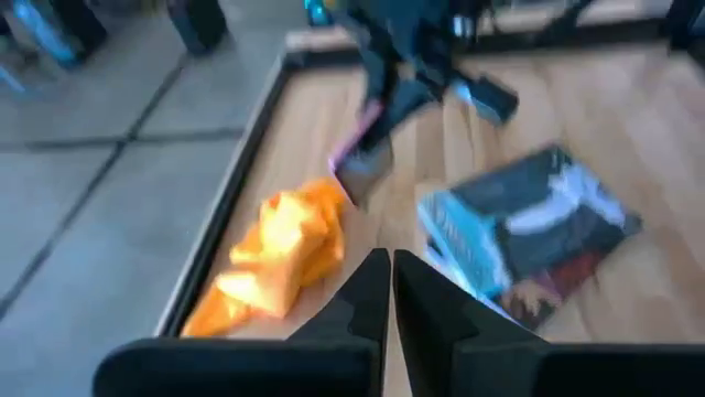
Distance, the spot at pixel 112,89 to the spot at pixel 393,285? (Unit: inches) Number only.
131.6
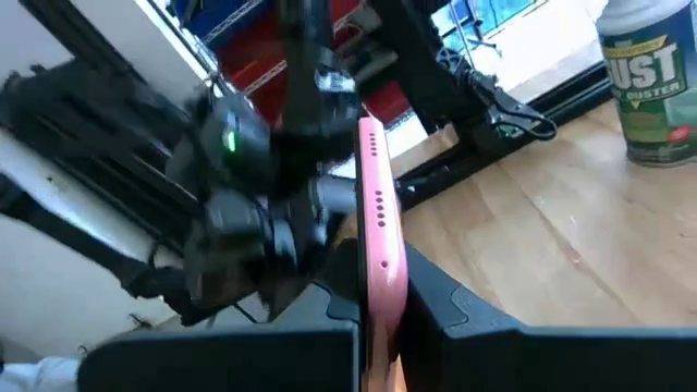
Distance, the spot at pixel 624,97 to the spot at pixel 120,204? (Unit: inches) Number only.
100.5
